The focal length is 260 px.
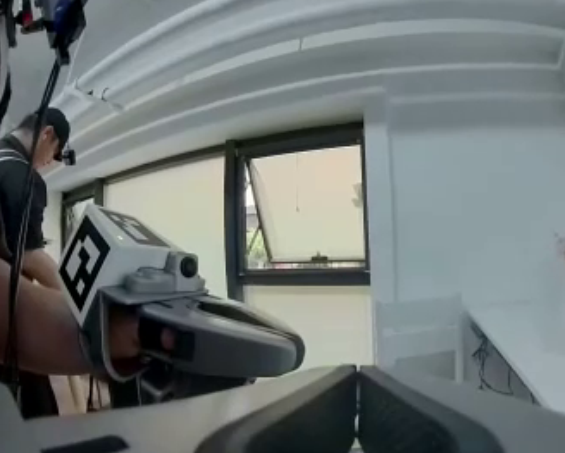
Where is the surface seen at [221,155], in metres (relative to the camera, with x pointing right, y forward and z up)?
(-0.428, 1.816, 0.481)

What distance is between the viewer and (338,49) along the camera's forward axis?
1115 millimetres

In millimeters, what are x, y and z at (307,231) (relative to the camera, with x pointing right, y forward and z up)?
(143, 1527, -30)

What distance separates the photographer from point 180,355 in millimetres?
164

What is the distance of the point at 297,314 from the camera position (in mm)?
1484

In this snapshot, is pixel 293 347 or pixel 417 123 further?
pixel 417 123

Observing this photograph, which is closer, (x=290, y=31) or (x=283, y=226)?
(x=290, y=31)

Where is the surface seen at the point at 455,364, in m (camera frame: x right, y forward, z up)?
(0.682, 0.821, -0.575)

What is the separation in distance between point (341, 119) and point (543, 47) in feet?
3.76

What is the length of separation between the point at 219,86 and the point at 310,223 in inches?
38.66

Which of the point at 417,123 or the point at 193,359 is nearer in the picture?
the point at 193,359

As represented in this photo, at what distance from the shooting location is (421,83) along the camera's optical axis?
103.8 cm

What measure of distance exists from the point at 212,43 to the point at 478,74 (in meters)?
1.26

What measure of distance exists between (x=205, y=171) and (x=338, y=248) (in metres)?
1.10

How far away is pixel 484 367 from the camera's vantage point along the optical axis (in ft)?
2.62

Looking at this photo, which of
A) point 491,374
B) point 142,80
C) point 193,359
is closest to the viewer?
point 193,359

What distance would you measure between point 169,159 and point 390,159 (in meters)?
1.69

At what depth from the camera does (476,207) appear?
2.959 feet

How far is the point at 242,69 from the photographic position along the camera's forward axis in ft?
4.38

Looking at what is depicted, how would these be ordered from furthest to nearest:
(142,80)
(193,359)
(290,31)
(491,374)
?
(142,80)
(290,31)
(491,374)
(193,359)

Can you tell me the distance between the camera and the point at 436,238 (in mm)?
972

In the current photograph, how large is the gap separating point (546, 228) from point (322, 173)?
120.0cm

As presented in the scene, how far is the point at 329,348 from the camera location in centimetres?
137.9
